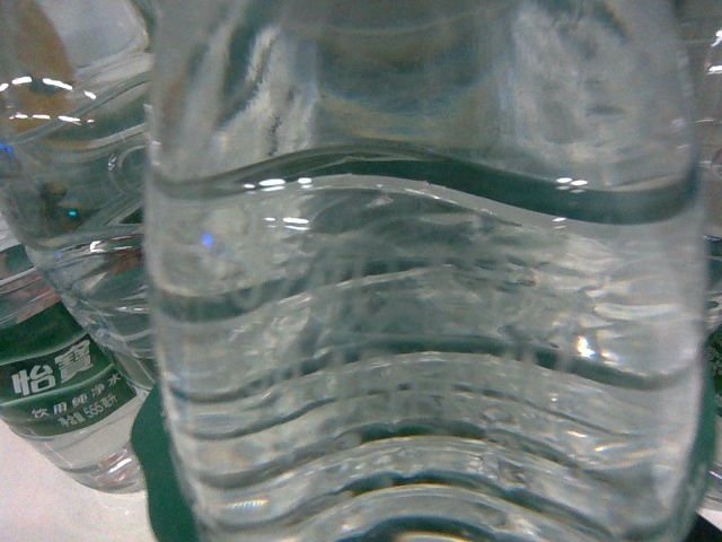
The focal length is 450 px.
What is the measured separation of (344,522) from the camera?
8.2 centimetres

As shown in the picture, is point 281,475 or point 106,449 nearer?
point 281,475

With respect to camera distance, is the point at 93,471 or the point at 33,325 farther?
the point at 93,471

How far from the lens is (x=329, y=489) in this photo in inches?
3.40

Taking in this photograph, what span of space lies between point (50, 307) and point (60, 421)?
0.164ft

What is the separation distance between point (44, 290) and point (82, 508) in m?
0.13

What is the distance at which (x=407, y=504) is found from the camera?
0.08 m

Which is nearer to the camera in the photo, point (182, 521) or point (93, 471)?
point (182, 521)

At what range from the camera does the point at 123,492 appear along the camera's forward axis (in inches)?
8.30

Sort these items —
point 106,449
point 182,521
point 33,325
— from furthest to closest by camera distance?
point 106,449 → point 33,325 → point 182,521

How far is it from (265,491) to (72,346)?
0.10 metres

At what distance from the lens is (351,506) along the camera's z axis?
83mm

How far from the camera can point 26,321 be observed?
0.13m

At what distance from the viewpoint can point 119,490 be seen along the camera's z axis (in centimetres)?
21.1

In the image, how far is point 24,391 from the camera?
0.481 feet

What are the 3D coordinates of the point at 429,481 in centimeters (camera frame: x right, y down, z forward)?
(1.2, 3.9, 8.8)

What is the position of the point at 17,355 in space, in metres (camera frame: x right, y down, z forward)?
(-0.109, 0.023, 0.139)

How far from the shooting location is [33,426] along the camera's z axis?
159 mm

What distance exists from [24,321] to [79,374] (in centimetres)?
2.7

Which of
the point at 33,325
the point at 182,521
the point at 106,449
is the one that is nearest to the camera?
the point at 182,521

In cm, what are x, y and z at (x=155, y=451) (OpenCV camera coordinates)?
(-4.0, 3.1, 8.3)

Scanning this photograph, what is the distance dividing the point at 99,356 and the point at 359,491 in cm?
11.6
